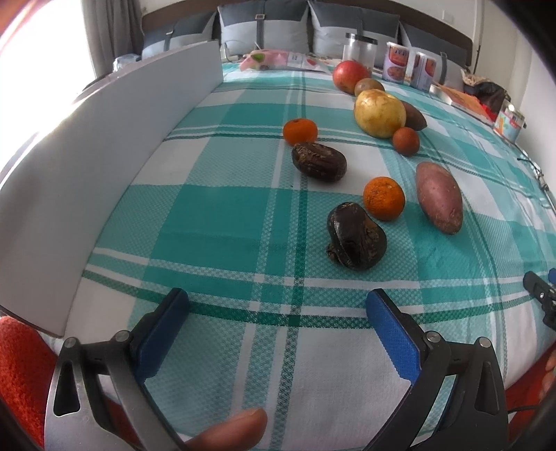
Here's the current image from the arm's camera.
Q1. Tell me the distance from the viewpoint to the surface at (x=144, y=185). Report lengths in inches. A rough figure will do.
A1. 7 inches

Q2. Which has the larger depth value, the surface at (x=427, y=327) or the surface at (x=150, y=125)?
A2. the surface at (x=150, y=125)

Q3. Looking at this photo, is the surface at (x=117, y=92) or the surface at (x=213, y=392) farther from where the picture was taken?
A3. the surface at (x=117, y=92)

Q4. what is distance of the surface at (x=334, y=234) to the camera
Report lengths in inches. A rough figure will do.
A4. 4 inches

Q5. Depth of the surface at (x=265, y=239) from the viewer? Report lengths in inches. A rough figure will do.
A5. 5 inches

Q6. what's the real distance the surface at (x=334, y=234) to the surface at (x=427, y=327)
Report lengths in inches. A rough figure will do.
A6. 3 inches

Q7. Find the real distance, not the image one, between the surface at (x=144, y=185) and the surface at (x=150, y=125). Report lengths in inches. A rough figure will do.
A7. 3 inches

